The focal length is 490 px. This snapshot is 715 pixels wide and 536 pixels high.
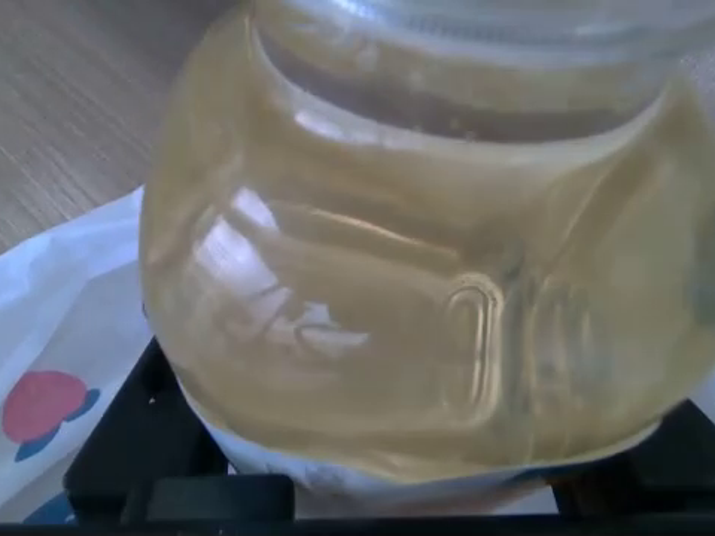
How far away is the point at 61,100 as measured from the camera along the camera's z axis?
25.0cm

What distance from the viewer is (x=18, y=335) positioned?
15.8 cm

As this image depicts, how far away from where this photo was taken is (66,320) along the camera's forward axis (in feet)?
0.538

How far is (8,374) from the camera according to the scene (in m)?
0.156

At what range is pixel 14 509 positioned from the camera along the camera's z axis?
14.9 centimetres

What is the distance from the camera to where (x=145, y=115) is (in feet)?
0.837

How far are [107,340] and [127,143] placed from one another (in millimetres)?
120

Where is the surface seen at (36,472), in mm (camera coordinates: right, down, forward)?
(-107, 68, 154)

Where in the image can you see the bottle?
(432,298)

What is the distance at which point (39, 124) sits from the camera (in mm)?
239

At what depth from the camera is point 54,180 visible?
0.223m

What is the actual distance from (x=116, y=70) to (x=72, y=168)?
3.03 inches

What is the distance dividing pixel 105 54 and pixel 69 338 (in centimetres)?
19.3

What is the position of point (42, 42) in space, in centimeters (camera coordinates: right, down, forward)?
(-18.5, -13.3, 27.0)
